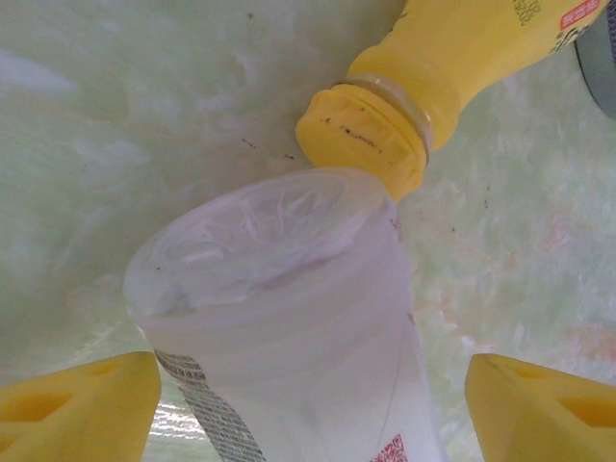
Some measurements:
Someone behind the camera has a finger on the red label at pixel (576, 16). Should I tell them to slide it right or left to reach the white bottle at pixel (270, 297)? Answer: Left.
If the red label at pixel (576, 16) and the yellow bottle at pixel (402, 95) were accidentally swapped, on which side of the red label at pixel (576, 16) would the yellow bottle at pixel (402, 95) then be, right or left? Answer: Right.
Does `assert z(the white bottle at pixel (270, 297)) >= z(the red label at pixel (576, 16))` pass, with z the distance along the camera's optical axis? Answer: No.
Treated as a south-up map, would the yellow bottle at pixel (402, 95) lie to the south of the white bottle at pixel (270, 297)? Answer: Yes.
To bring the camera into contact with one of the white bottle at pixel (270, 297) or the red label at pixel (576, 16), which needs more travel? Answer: The red label.
